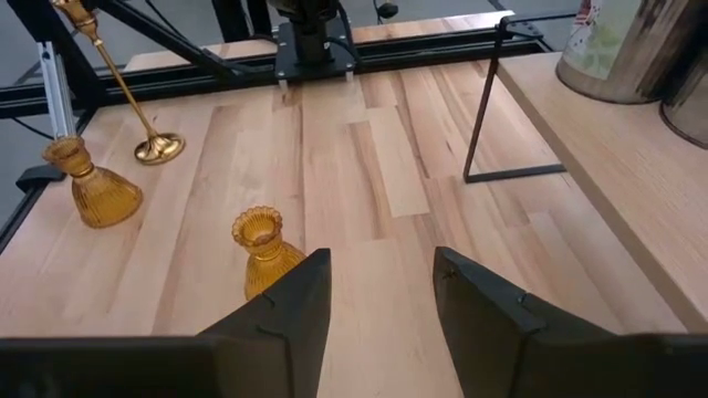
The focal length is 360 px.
Suppose I flip the picture like a mirror. Where does the brass stem located at (96, 43) land relative to the silvery cylinder located at (631, 33): right or left? Return JSON. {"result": "right"}
Which object has less sideways clearance from the picture's left border, the silvery cylinder located at (631, 33) or the brass stem located at (96, 43)? Return JSON. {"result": "the brass stem"}
